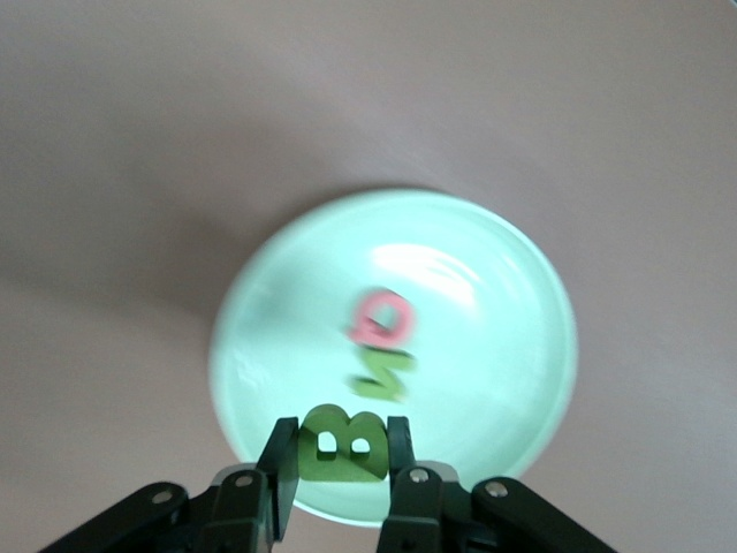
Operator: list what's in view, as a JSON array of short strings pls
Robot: ["black gripper", "green letter B", "pink letter", "green zigzag letter", "mint-green plate", "greyish surface"]
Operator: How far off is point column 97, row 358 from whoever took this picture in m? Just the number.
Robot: 0.24
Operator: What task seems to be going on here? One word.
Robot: Pick-and-place
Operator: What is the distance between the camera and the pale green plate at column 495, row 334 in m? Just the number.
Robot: 0.26
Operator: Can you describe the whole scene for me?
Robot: A black two-finger gripper is holding a green letter B over a pale mint-green plate on a plain greyish surface. Two more letters, a pink one and a green one, lie on the plate and look a bit blurry. A shadow falls on the surface to the left of the plate.
